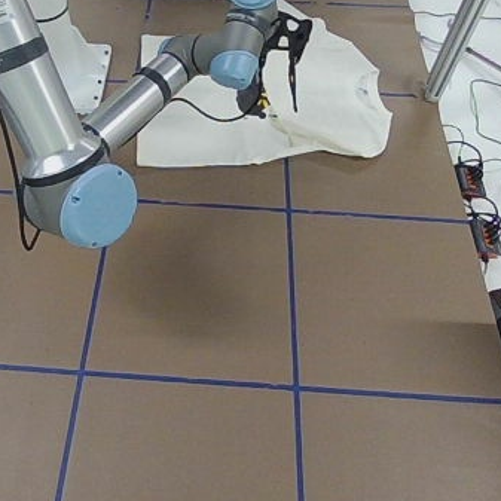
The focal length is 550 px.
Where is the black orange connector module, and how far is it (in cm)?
(470, 179), 137.9 cm
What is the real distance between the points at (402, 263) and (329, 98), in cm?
50.8
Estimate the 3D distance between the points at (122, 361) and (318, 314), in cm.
39.6
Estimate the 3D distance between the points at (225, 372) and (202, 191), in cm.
43.0
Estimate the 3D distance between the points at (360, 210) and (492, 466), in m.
0.551
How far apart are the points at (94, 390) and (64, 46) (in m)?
0.834
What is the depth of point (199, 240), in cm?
119.0
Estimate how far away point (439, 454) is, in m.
0.942
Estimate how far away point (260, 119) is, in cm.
140.1
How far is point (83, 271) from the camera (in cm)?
114.8
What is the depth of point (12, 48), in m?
0.640
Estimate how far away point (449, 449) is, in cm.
94.6
